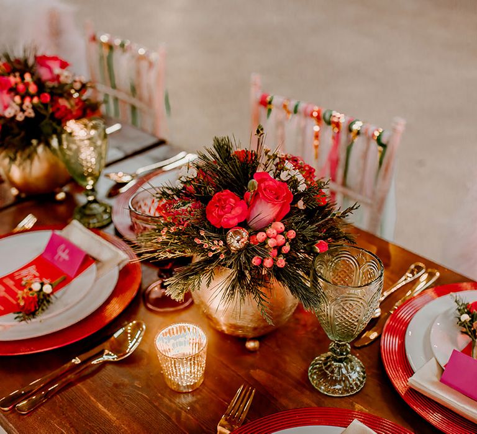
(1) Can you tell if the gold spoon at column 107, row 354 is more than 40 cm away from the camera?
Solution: yes
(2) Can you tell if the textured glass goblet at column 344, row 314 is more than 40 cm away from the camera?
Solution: yes
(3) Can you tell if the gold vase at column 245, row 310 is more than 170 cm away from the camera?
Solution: no
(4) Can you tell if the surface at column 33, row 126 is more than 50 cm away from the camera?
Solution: yes
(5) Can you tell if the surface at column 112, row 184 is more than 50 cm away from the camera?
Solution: yes
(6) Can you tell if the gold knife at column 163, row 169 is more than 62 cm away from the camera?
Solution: yes
